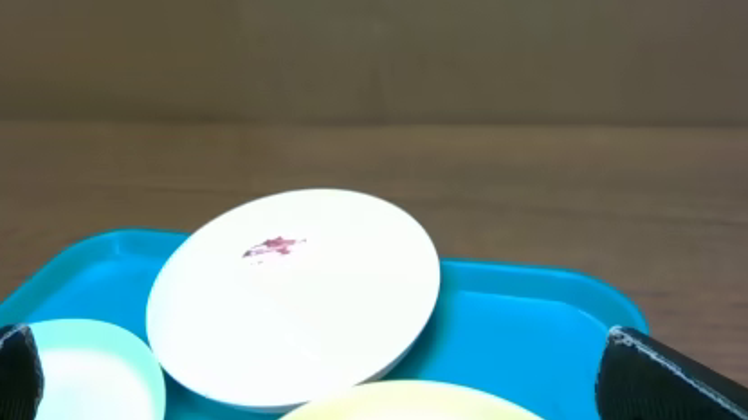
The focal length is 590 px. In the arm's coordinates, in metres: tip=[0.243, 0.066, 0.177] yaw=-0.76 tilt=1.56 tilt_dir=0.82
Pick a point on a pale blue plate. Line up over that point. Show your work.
Pale blue plate: at (96, 390)
Where the gripper would land: below the image
Error right in the image ≈ -0.156 m
Error up in the image ≈ 0.176 m
Image right, in the arm's axes = (cos(yaw), sin(yaw)) = (cos(-0.76), sin(-0.76)) = (0.725, -0.689)
Image up, in the arm's axes = (-sin(yaw), cos(yaw)) = (0.689, 0.725)
Move = error right * image right + error up * image up = -0.156 * (0.725, -0.689) + 0.176 * (0.689, 0.725) = (0.008, 0.235) m
Goal = tip + move = (0.243, 0.066) + (0.008, 0.235) = (0.251, 0.301) m
Length of the move = sqrt(0.008^2 + 0.235^2) = 0.235 m
Lined up before the move (within 0.02 m)? 0.235 >= 0.02, so no
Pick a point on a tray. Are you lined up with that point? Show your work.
Tray: at (536, 309)
Where the gripper would land: below the image
Error right in the image ≈ 0.110 m
Error up in the image ≈ 0.211 m
Image right, in the arm's axes = (cos(yaw), sin(yaw)) = (cos(-0.76), sin(-0.76)) = (0.725, -0.689)
Image up, in the arm's axes = (-sin(yaw), cos(yaw)) = (0.689, 0.725)
Move = error right * image right + error up * image up = 0.110 * (0.725, -0.689) + 0.211 * (0.689, 0.725) = (0.225, 0.077) m
Goal = tip + move = (0.243, 0.066) + (0.225, 0.077) = (0.468, 0.143) m
Length of the move = sqrt(0.225^2 + 0.077^2) = 0.238 m
Lined up (within 0.02 m)? 0.238 >= 0.02, so no
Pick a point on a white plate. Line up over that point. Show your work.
White plate: at (292, 294)
Where the gripper would land: below the image
Error right in the image ≈ -0.042 m
Error up in the image ≈ 0.244 m
Image right, in the arm's axes = (cos(yaw), sin(yaw)) = (cos(-0.76), sin(-0.76)) = (0.725, -0.689)
Image up, in the arm's axes = (-sin(yaw), cos(yaw)) = (0.689, 0.725)
Move = error right * image right + error up * image up = -0.042 * (0.725, -0.689) + 0.244 * (0.689, 0.725) = (0.138, 0.206) m
Goal = tip + move = (0.243, 0.066) + (0.138, 0.206) = (0.381, 0.272) m
Length of the move = sqrt(0.138^2 + 0.206^2) = 0.248 m
Lined up before the move (within 0.02 m)? 0.248 >= 0.02, so no
